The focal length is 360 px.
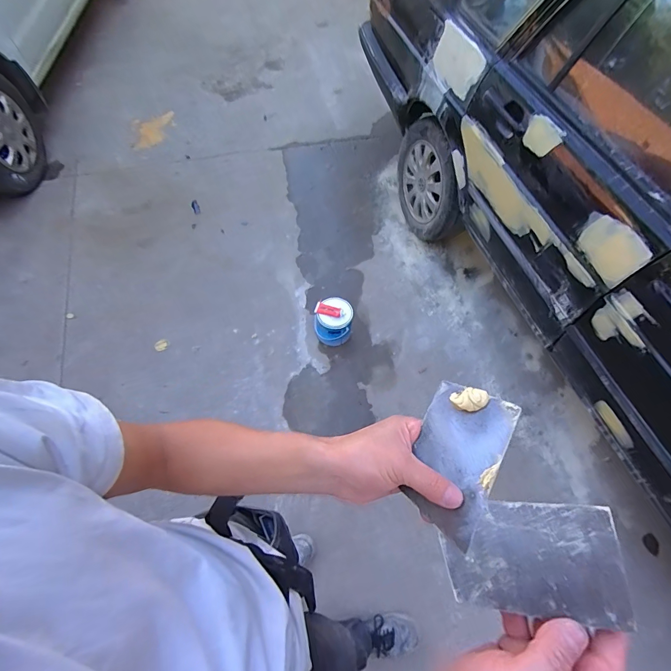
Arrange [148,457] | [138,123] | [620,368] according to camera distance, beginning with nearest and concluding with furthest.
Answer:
[148,457], [620,368], [138,123]

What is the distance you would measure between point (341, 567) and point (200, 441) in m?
1.127

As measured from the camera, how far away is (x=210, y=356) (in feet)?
5.214

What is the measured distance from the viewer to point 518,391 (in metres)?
1.565

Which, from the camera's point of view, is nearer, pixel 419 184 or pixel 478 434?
pixel 478 434

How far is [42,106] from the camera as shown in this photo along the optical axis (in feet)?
6.526

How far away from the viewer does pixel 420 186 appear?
5.957 ft

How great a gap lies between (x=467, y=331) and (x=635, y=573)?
1047mm

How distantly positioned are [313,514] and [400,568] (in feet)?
1.119

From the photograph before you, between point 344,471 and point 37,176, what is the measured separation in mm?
2311

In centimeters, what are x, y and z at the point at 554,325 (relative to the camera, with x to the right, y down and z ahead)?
(72.1, -3.2, 120.0)

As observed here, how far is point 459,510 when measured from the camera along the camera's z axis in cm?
29.9

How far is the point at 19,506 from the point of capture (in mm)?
213

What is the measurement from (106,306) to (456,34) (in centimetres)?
175.8

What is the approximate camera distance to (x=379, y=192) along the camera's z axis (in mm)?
2176

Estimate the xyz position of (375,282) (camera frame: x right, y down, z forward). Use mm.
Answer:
(203, -269, 1840)

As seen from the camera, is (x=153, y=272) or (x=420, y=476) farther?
(x=153, y=272)

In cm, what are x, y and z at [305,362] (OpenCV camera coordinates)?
(-13.1, 11.9, 157.8)

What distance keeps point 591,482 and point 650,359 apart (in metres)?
0.758

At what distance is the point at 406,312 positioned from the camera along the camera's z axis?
1767 millimetres

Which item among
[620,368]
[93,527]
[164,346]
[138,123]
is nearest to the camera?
[93,527]

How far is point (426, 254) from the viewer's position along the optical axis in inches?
76.09

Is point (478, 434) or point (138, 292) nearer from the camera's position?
point (478, 434)
